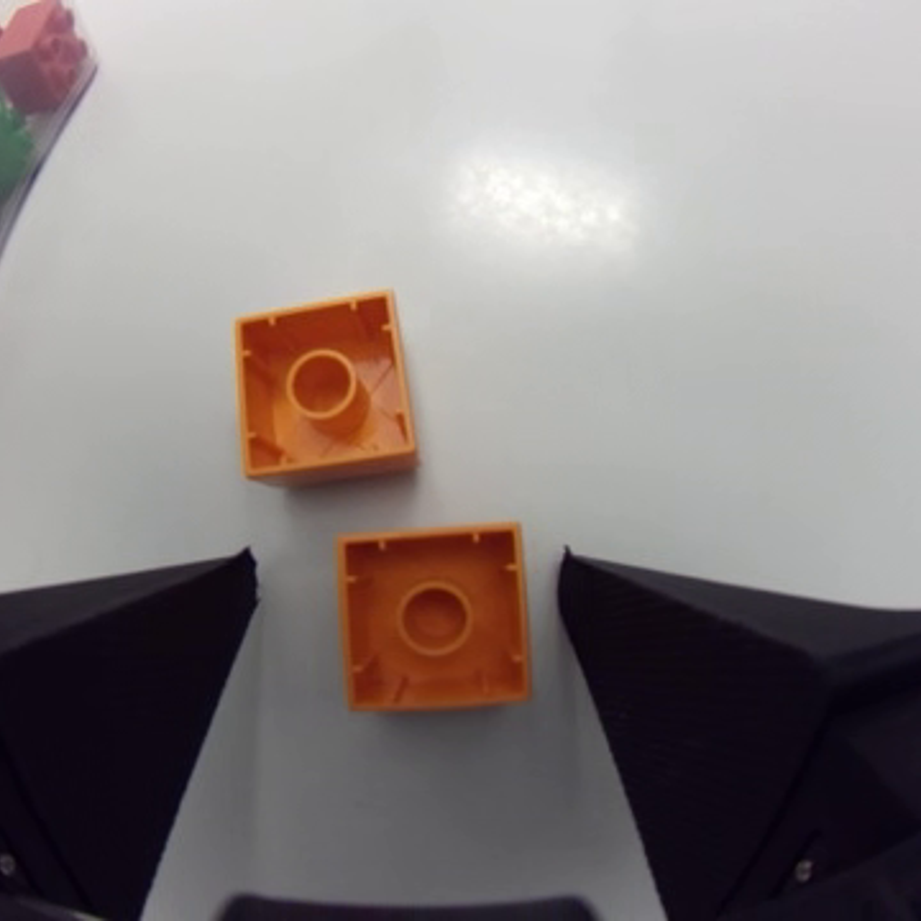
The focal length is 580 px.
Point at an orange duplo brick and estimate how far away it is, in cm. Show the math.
Position in the image: (433, 584)
Opposite edges: (340, 624), (524, 612)
Apparent span = √((524 - 340)² + (624 - 612)²) = 184 px
Real span ≈ 3.2 cm
Distance = focal length · real span / apparent span = 580 · 3.2 / 184 = 10.1 cm
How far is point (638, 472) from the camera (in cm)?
11.8
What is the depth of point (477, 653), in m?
0.097
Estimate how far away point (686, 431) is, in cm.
11.8
